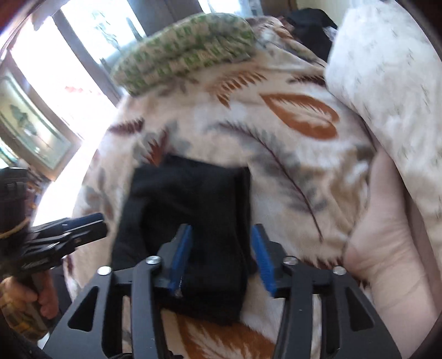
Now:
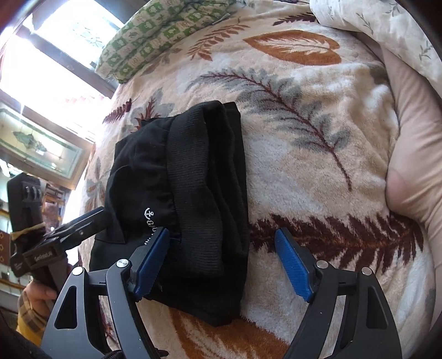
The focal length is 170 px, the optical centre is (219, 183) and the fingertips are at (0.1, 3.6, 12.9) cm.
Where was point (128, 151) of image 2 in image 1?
[155, 185]
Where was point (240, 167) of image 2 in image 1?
[248, 216]
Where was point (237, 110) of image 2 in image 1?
[249, 172]
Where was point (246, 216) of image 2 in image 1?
[249, 251]
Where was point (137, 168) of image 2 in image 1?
[165, 205]
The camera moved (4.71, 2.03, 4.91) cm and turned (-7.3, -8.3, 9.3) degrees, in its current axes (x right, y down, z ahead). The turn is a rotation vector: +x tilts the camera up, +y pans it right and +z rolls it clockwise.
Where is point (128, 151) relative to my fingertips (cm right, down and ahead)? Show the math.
Match in image 1: (155, 185)
Lens distortion: too large to triangulate
Estimated depth ≈ 14.8 cm
Right of the camera ≈ -8.9 cm
Down from the camera ≈ -3.2 cm
From the fingertips = (right, down, depth) - fingertips = (-8.9, -3.2, 14.8) - (0.1, 3.6, 12.9) = (-9.0, -6.8, 1.9) cm
Between the fingers? no
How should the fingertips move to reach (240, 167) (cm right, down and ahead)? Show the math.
Match in image 1: (248, 216)
Lens distortion: small
Without the rotation = (248, 216) rotated by (7.3, 8.3, -9.3) degrees = (277, 188)
Parallax in x = 277 - 240 = 37 px
Pixels from centre = 277 - 219 = 58 px
Depth = (focal length * move right - pixels from centre * move ahead) / parallax = (170 * 4.71 - 58 * 4.91) / 37 = (800.7 - 284.78) / 37 = 515.92 / 37 = 13.9 cm
Right of the camera = (x - centre x) * depth / focal length = (240 - 219) * 13.9 / 170 = 1.7 cm
Down from the camera = (y - centre y) * depth / focal length = (167 - 183) * 13.9 / 170 = -1.3 cm
From the fingertips = (right, down, depth) - fingertips = (1.7, -1.3, 13.9) - (0.1, 3.6, 12.9) = (1.6, -4.9, 1.0) cm
Between the fingers? no
